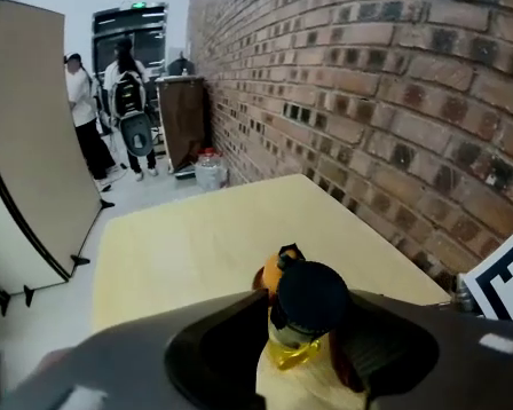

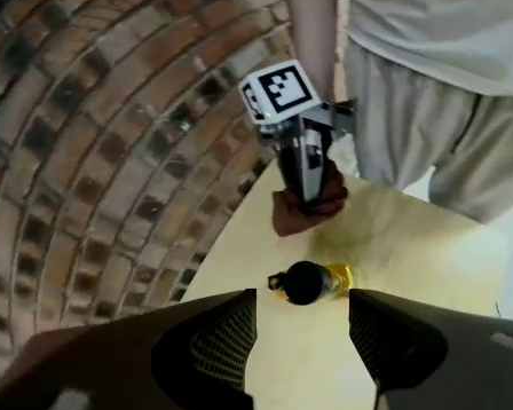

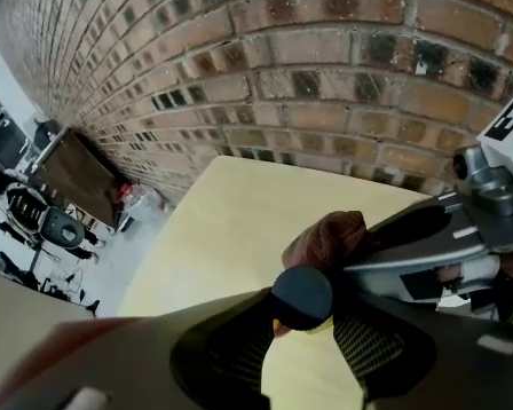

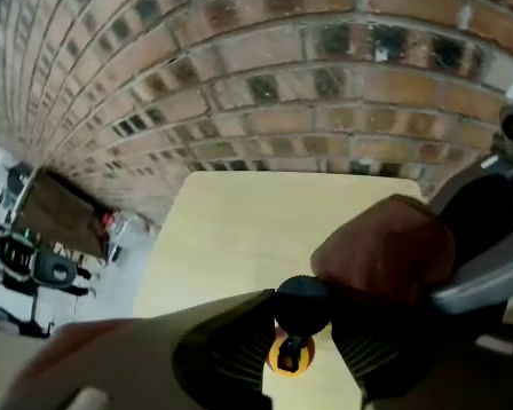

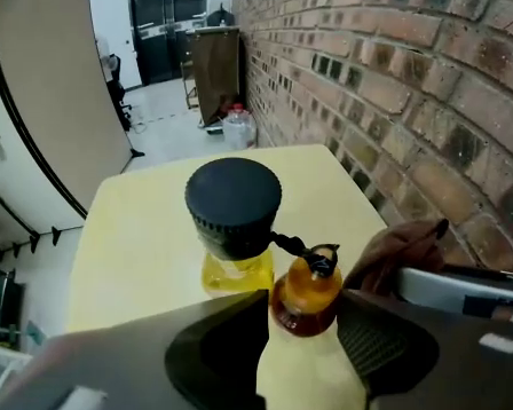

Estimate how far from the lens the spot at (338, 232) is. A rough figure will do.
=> The spot at (338, 232) sits about 11 inches away.
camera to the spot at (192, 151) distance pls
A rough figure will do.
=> The camera is 71 inches from the spot at (192, 151).
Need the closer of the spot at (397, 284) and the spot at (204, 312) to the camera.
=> That's the spot at (204, 312).
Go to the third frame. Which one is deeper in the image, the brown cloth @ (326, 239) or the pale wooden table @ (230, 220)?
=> The more distant is the pale wooden table.
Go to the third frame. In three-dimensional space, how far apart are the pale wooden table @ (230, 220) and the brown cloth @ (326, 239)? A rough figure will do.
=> Somewhere around 11 inches.
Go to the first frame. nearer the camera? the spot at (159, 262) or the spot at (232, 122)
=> It looks like the spot at (159, 262) is nearer.
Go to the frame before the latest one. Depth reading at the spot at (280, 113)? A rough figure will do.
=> Somewhere near 11 inches.
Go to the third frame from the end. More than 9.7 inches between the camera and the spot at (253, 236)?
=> Yes.
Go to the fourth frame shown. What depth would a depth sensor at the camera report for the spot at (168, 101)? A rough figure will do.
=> I'd say 12 inches.
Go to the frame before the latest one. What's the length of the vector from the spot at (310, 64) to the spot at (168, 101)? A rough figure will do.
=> Somewhere around 11 inches.
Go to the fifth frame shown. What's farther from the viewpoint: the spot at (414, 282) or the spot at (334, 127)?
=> Looks like the spot at (334, 127).
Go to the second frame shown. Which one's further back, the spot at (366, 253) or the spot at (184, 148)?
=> The spot at (184, 148) is more distant.
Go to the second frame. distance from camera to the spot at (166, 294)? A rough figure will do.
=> Around 17 inches.
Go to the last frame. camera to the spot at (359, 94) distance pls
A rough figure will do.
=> I'd say 11 inches.
